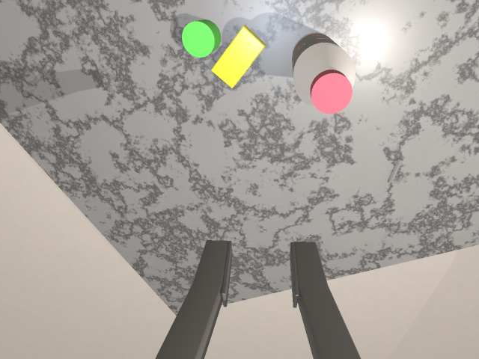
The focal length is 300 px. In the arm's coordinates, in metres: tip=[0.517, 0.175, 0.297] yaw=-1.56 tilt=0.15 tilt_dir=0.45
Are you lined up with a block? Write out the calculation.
Block: pixel (238, 56)
Spot straight below the gripper: (278, 85)
Gap right in the image ≈ -0.051 m
Gap up in the image ≈ 0.038 m
Image right, in the arm's axes = (cos(yaw), sin(yaw)) = (cos(-1.56), sin(-1.56)) = (0.011, -1.000)
Image up, in the arm's axes = (-sin(yaw), cos(yaw)) = (1.000, 0.011)
Move = gap right * image right + gap up * image up = -0.051 * (0.011, -1.000) + 0.038 * (1.000, 0.011) = (0.037, 0.051) m
Goal = tip + move = (0.517, 0.175) + (0.037, 0.051) = (0.554, 0.226) m
Distance to move = sqrt(0.037^2 + 0.051^2) = 0.063 m
Lined up (within 0.02 m)? 0.063 >= 0.02, so no
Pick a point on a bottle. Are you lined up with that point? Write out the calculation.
Bottle: pixel (327, 83)
Spot straight below the gripper: (278, 85)
Gap right in the image ≈ 0.037 m
Gap up in the image ≈ 0.046 m
Image right, in the arm's axes = (cos(yaw), sin(yaw)) = (cos(-1.56), sin(-1.56)) = (0.011, -1.000)
Image up, in the arm's axes = (-sin(yaw), cos(yaw)) = (1.000, 0.011)
Move = gap right * image right + gap up * image up = 0.037 * (0.011, -1.000) + 0.046 * (1.000, 0.011) = (0.046, -0.036) m
Goal = tip + move = (0.517, 0.175) + (0.046, -0.036) = (0.563, 0.139) m
Distance to move = sqrt(0.046^2 + (-0.036)^2) = 0.058 m
Lined up (within 0.02 m)? 0.058 >= 0.02, so no
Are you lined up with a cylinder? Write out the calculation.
Cylinder: pixel (201, 37)
Spot straight below the gripper: (278, 85)
Gap right in the image ≈ -0.088 m
Gap up in the image ≈ 0.059 m
Image right, in the arm's axes = (cos(yaw), sin(yaw)) = (cos(-1.56), sin(-1.56)) = (0.011, -1.000)
Image up, in the arm's axes = (-sin(yaw), cos(yaw)) = (1.000, 0.011)
Move = gap right * image right + gap up * image up = -0.088 * (0.011, -1.000) + 0.059 * (1.000, 0.011) = (0.058, 0.089) m
Goal = tip + move = (0.517, 0.175) + (0.058, 0.089) = (0.575, 0.264) m
Distance to move = sqrt(0.058^2 + 0.089^2) = 0.106 m
Lined up (within 0.02 m)? 0.106 >= 0.02, so no
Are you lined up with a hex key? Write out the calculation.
Hex key: pixel (395, 172)
Spot straight below the gripper: (278, 85)
Gap right in the image ≈ 0.178 m
Gap up in the image ≈ -0.117 m
Image right, in the arm's axes = (cos(yaw), sin(yaw)) = (cos(-1.56), sin(-1.56)) = (0.011, -1.000)
Image up, in the arm's axes = (-sin(yaw), cos(yaw)) = (1.000, 0.011)
Move = gap right * image right + gap up * image up = 0.178 * (0.011, -1.000) + (-0.117) * (1.000, 0.011) = (-0.115, -0.179) m
Goal = tip + move = (0.517, 0.175) + (-0.115, -0.179) = (0.402, -0.004) m
Distance to move = sqrt((-0.115)^2 + (-0.179)^2) = 0.213 m
Lined up (within 0.02 m)? 0.213 >= 0.02, so no
